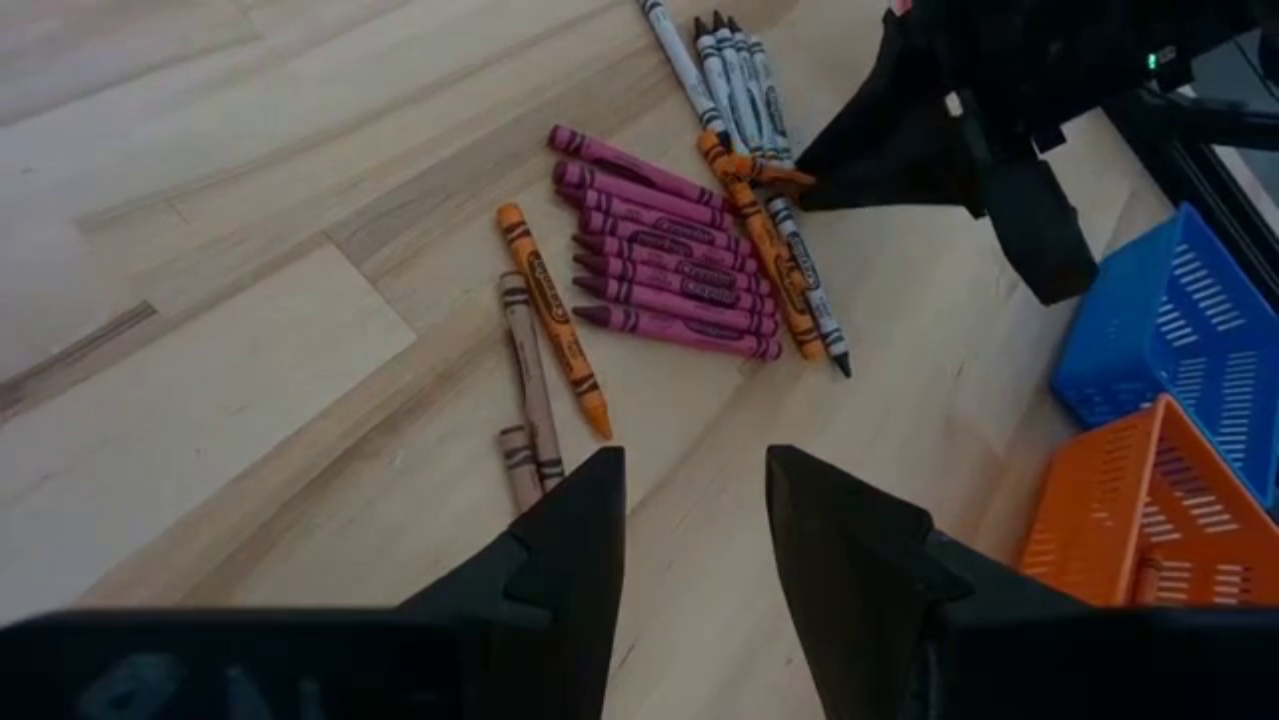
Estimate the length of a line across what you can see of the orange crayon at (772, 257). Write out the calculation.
Real size ≈ 10.9 cm
Endpoints: (712, 135), (820, 352)
Apparent size = √((820 − 712)² + (352 − 135)²) = 242 px
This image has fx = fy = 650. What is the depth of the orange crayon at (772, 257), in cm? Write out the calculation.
Depth = focal length × real size / apparent size = 650 × 10.9 / 242 = 29.3 cm
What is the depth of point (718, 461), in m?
0.253
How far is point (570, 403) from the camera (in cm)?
23.2
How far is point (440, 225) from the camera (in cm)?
22.7
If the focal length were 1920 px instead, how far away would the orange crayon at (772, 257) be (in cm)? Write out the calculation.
Depth = focal length × real size / apparent size = 1920 × 10.9 / 242 = 86.5 cm
